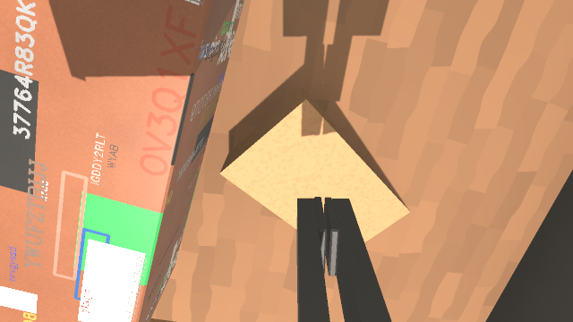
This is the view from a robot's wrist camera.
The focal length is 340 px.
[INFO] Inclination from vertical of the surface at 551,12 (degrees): 90°
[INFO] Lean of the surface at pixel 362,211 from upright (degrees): 74°
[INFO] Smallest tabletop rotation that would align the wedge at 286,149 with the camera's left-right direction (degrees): 49°
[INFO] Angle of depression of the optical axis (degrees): 67°
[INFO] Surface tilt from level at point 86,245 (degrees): 0°
